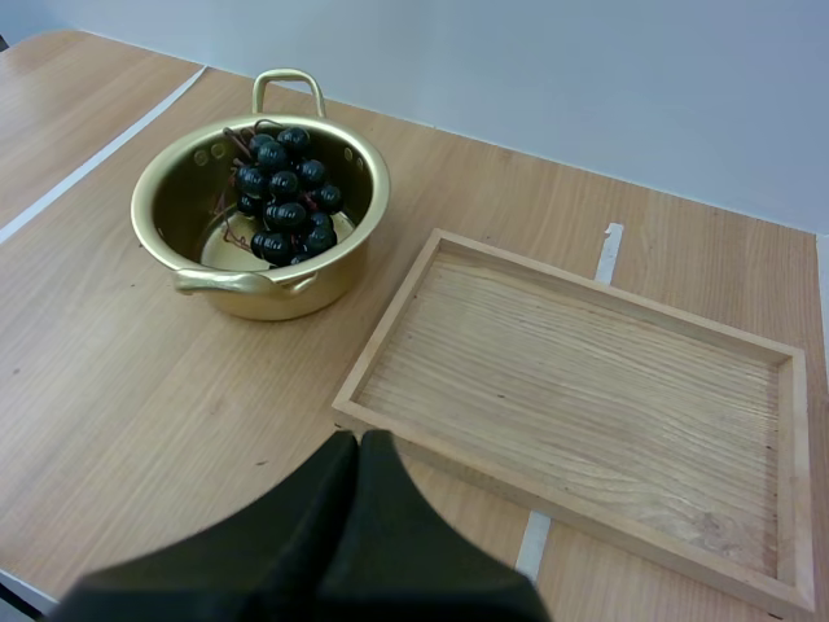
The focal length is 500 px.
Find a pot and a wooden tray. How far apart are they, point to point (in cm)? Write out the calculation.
Pot: at (176, 226), depth: about 35.3 cm
Wooden tray: at (631, 417), depth: about 30.8 cm
Offset in the image plane: about 32.8 cm
Depth offset = 35.3 - 30.8 = 4.5 cm
Straight-line distance = sqrt(offset in the image plane^2 + depth offset^2) = sqrt(32.8^2 + 4.5^2) = 33.1 cm
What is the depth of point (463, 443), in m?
0.296
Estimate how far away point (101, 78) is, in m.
0.519
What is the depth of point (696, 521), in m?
0.274
